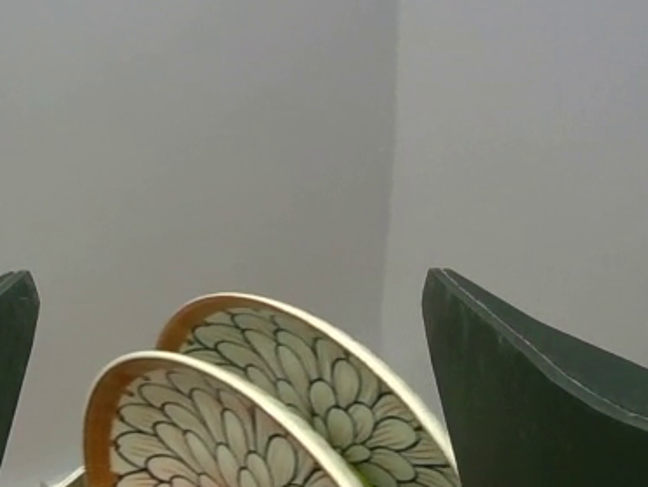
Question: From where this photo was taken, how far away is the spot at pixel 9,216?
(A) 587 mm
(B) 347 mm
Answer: (A)

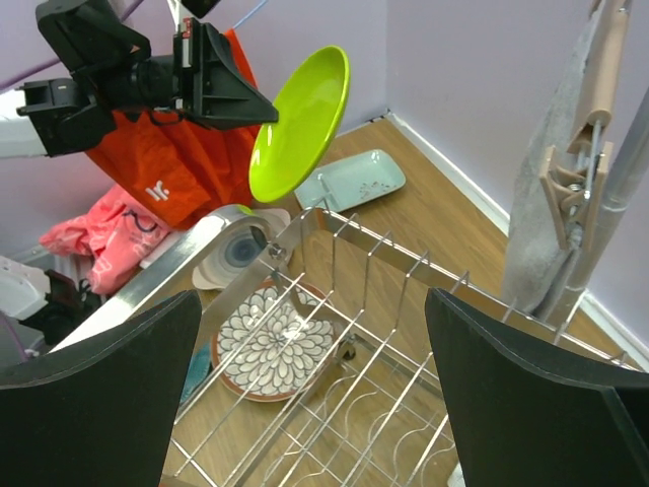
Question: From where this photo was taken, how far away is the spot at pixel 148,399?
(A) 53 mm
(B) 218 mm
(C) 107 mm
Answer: (C)

